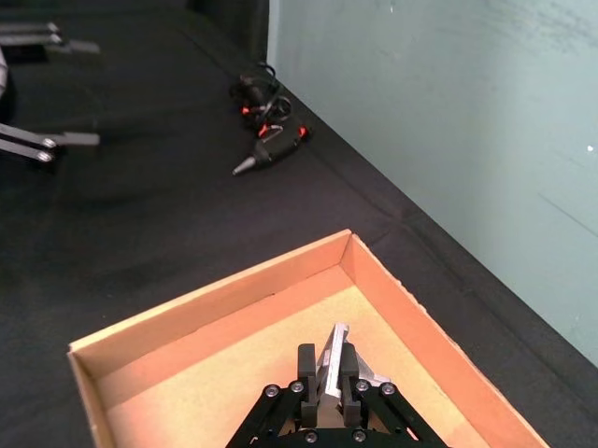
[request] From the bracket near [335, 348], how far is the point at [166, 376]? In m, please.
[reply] 0.135 m
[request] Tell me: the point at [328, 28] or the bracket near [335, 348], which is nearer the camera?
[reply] The bracket near [335, 348]
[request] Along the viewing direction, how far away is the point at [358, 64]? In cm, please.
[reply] 76.9 cm
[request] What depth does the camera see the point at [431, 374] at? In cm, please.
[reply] 26.7 cm
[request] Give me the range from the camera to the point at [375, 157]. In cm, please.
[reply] 81.5 cm
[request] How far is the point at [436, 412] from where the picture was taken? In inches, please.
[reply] 9.9 in
